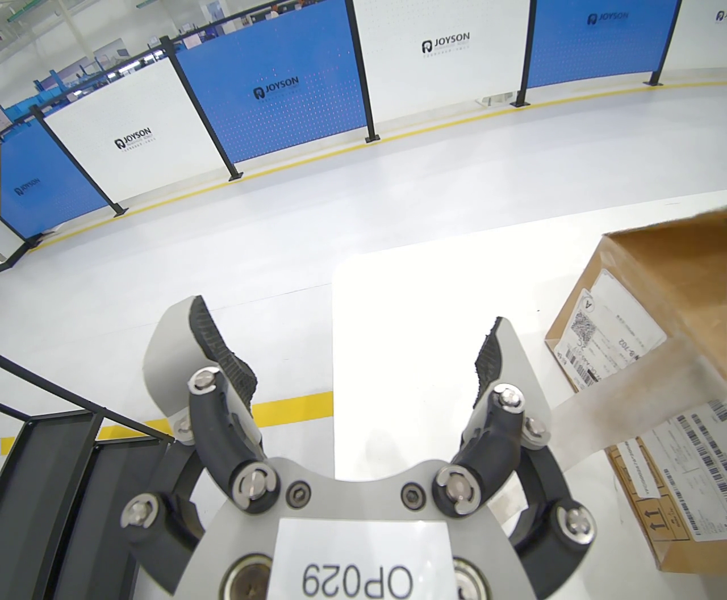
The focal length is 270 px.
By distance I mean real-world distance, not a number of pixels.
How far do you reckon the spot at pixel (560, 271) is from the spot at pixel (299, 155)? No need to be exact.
9 ft
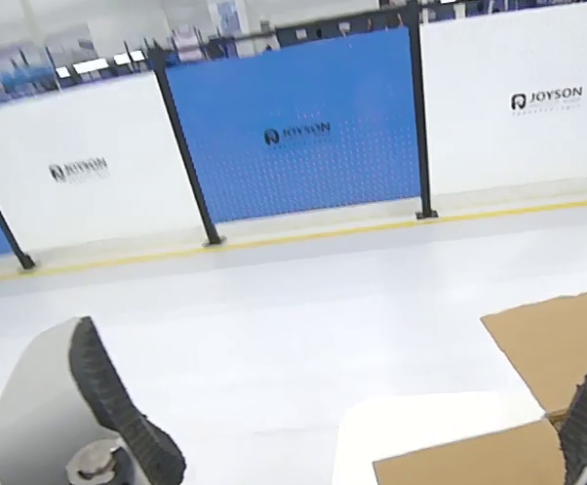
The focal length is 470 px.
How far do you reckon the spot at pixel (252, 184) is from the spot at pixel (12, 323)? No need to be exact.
5 ft
